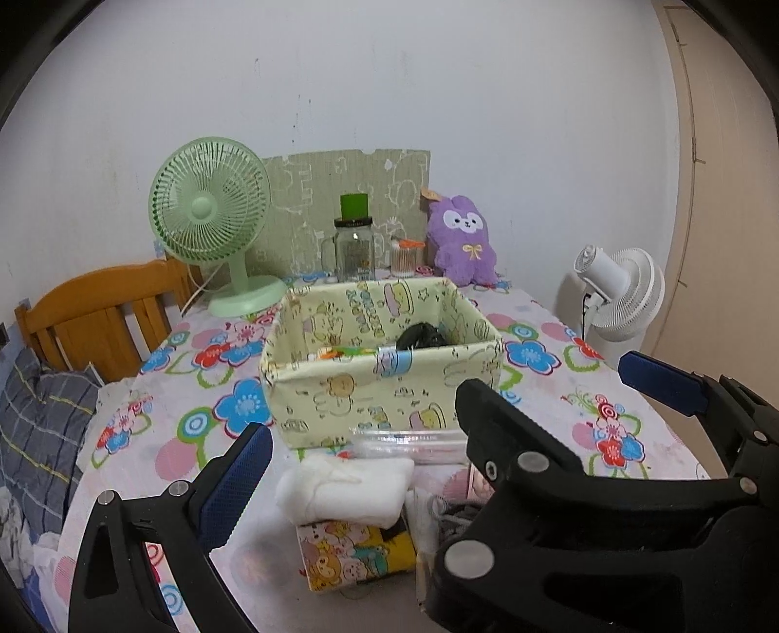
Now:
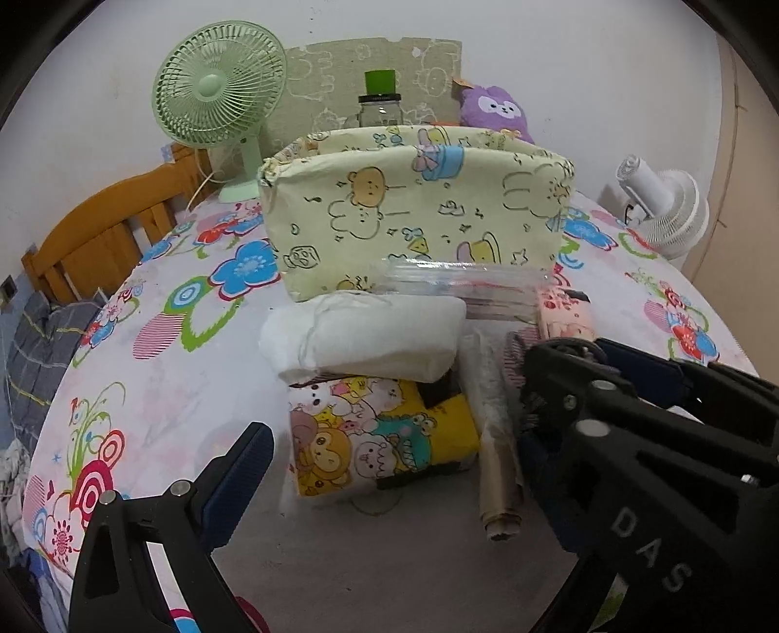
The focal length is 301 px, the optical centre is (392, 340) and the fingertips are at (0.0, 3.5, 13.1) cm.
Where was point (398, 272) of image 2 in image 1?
[365, 443]
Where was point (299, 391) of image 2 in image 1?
[304, 528]
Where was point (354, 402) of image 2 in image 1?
[340, 537]
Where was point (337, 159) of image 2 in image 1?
[319, 368]
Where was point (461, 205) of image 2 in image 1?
[411, 389]
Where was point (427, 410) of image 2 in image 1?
[384, 542]
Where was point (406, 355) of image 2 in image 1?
[371, 516]
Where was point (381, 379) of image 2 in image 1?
[355, 523]
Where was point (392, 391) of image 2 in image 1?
[363, 530]
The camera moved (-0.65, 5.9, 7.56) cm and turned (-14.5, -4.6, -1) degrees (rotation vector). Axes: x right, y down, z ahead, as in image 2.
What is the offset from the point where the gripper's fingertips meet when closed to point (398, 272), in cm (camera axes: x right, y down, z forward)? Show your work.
In image 1: (365, 443)
Lens distortion: small
Corrected for the turn = (365, 443) rotated by (14.5, 4.6, 1) degrees = (389, 363)
Parallax in y = 363 - 272 = 91 px
Pixels from centre = 363 - 340 = 23 px
Depth = (focal length × move down - pixels from centre × move ahead) / parallax = (301 × 5.9 - 23 × 7.56) / 91 = (1775.9 - 173.88) / 91 = 1602.02 / 91 = 17.6 cm
Right of the camera = (x - centre x) × depth / focal length = (398 - 392) × 17.6 / 301 = 0.4 cm
Down from the camera = (y - centre y) × depth / focal length = (272 - 340) × 17.6 / 301 = -4.0 cm
From the fingertips = (right, down, depth) - fingertips = (0.4, -4.0, 17.6) - (0.0, 3.5, 13.1) = (0.4, -7.5, 4.5) cm
If I closed now, would that point be between the fingertips? no
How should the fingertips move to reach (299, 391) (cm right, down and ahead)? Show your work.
In image 1: (304, 528)
Lens distortion: too large to triangulate
Estimated depth ≈ 12.6 cm
Right of the camera ≈ -4.1 cm
Down from the camera ≈ 2.2 cm
From the fingertips = (right, down, depth) - fingertips = (-4.1, 2.2, 12.6) - (0.0, 3.5, 13.1) = (-4.1, -1.3, -0.5) cm
If I closed now, would that point be between the fingertips? maybe
